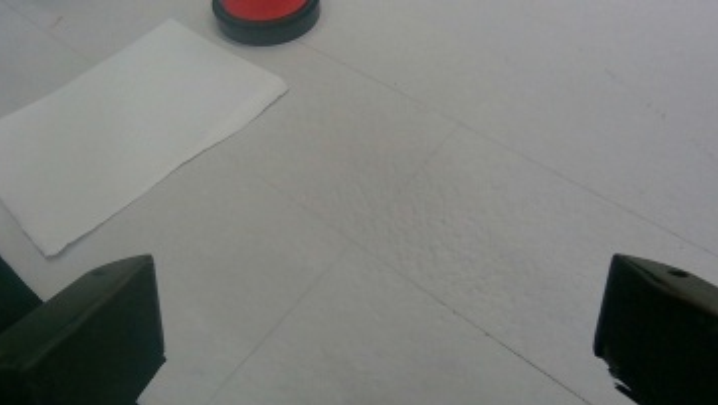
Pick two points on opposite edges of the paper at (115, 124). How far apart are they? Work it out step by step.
Real size: about 14.7 cm
Edges: (3, 200), (225, 52)
Apparent size = sqrt((225 - 3)^2 + (200 - 52)^2) = 267 px
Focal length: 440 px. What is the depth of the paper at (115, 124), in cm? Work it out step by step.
Depth = focal length * real size / apparent size = 440 * 14.7 / 267 = 24.2 cm
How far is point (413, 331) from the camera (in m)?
0.179
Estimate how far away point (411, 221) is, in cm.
20.5
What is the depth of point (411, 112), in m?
0.239
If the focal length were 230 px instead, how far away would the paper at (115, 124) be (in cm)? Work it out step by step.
Depth = focal length * real size / apparent size = 230 * 14.7 / 267 = 12.7 cm
